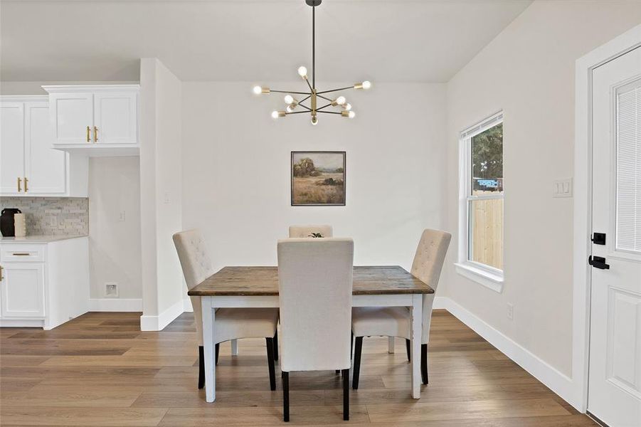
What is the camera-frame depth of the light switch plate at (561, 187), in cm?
231.4
